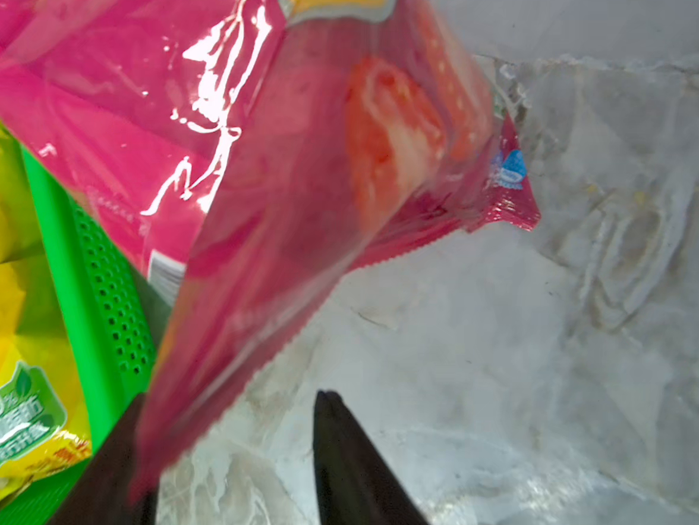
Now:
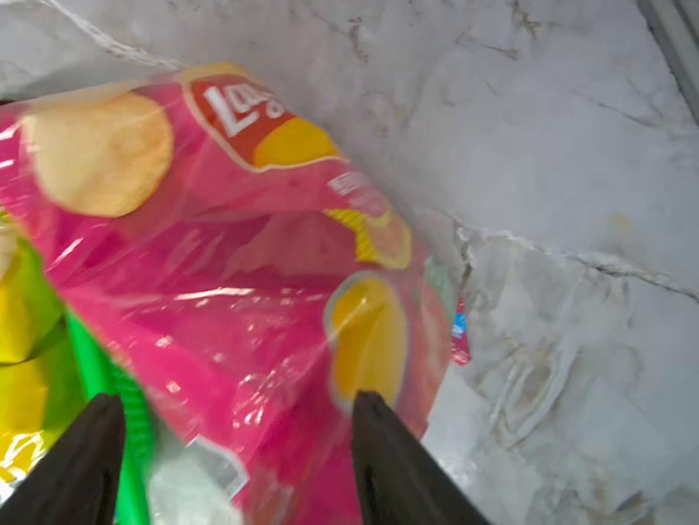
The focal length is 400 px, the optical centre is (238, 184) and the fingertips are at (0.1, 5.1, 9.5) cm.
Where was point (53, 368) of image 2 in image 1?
[33, 274]
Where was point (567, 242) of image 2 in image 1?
[654, 51]
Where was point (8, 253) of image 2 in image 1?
out of view
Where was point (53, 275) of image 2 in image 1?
out of view
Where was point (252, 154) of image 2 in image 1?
out of view
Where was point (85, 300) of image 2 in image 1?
[6, 87]
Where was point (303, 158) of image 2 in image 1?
out of view
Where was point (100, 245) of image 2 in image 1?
[17, 21]
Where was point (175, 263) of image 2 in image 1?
[101, 13]
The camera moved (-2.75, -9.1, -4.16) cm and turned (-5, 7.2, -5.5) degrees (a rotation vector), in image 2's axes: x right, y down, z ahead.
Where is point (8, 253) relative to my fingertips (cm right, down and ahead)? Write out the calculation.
In image 1: out of view, so can't triangulate
Estimated depth ≈ 24.2 cm
Right of the camera ≈ -13.9 cm
Down from the camera ≈ 3.9 cm
Offset = (right, down, depth) - fingertips = (-13.9, 3.9, 24.2) - (0.1, 5.1, 9.5) = (-14.0, -1.2, 14.7) cm
Is that point where the fingertips would close? no
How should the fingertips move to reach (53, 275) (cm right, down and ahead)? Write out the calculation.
In image 1: out of view, so can't triangulate
Estimated depth ≈ 15.8 cm
Right of the camera ≈ -7.3 cm
Down from the camera ≈ 3.3 cm
Offset = (right, down, depth) - fingertips = (-7.3, 3.3, 15.8) - (0.1, 5.1, 9.5) = (-7.4, -1.8, 6.3) cm
Is that point where the fingertips would close? no
